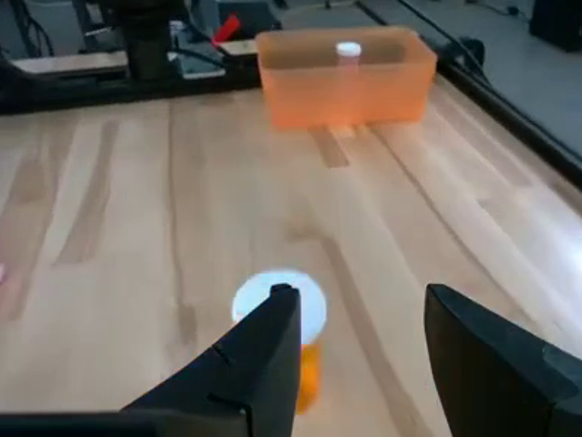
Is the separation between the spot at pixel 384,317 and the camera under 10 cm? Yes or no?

No

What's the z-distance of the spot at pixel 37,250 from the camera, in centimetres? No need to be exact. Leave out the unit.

38

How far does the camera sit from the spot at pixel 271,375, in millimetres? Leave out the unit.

72

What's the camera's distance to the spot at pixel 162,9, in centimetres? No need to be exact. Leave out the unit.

54

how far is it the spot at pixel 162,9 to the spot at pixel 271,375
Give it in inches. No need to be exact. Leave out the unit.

22

